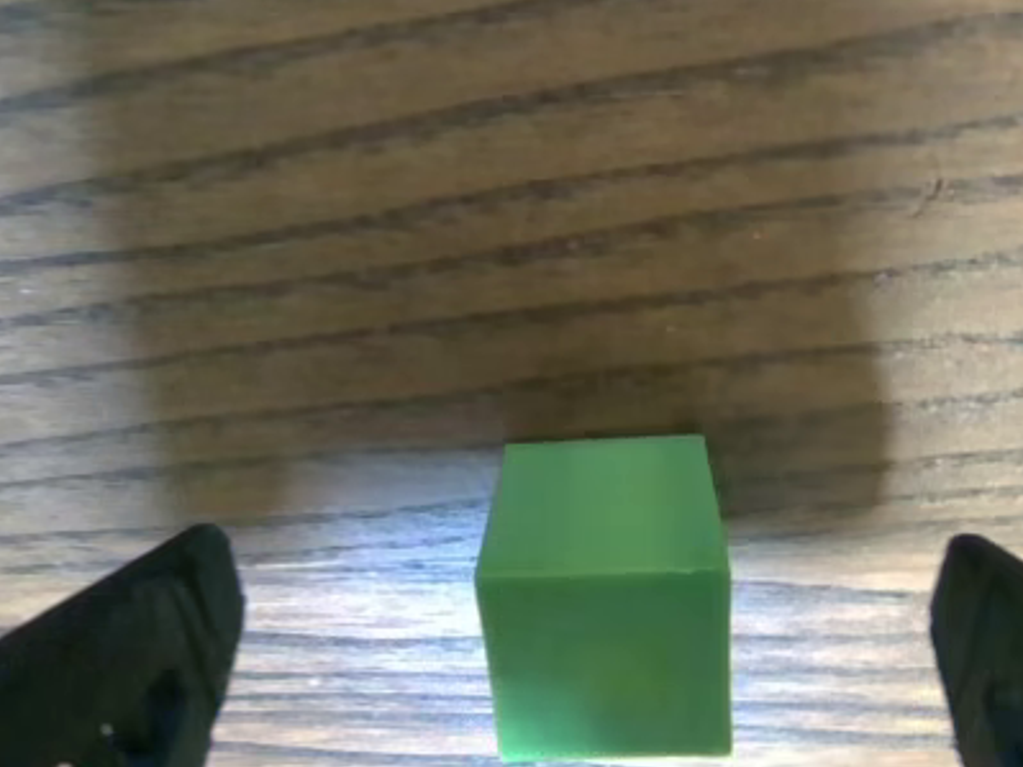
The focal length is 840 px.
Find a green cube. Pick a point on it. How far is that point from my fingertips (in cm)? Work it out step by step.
Where the fingertips would meet: pixel (583, 577), depth: about 9.9 cm
Green cube: pixel (603, 593), depth: about 8.6 cm
Ahead = object depth - fingertip depth = 8.6 - 9.9 = -1.3 cm
Right of the fingertips: about 0.2 cm
Down from the fingertips: about -0.2 cm
Distance = sqrt(ahead^2 + right^2 + down^2) = sqrt((-1.3)^2 + 0.2^2 + (-0.2)^2) = 1.3 cm
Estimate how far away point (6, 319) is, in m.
0.110
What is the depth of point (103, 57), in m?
0.099
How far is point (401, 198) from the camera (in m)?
0.102
